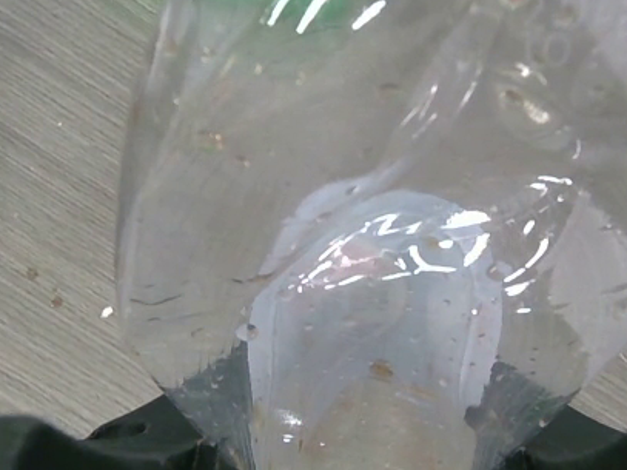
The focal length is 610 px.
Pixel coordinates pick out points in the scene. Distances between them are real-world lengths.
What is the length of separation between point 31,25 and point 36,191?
3.52 inches

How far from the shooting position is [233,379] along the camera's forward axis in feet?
0.321

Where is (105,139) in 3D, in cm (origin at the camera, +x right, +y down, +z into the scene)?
(-10.1, -4.6, 30.7)

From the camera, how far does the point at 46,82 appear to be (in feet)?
1.021

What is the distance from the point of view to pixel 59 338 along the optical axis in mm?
277

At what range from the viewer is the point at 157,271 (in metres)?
0.271

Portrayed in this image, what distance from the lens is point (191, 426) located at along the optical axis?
7.9 centimetres

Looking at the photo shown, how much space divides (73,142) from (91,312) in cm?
8.4

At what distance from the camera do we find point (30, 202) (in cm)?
29.3

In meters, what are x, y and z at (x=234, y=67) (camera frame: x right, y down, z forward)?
(-0.037, -0.081, 0.300)

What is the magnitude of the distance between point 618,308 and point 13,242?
11.29 inches

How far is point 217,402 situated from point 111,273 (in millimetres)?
215

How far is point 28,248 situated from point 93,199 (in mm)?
36

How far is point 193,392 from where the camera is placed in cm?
9.3

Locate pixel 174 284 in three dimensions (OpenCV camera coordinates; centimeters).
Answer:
(-5.9, 2.2, 26.9)

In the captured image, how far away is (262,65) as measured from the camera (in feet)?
0.996

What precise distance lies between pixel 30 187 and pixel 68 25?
0.089m

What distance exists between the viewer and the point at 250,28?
30.5 centimetres
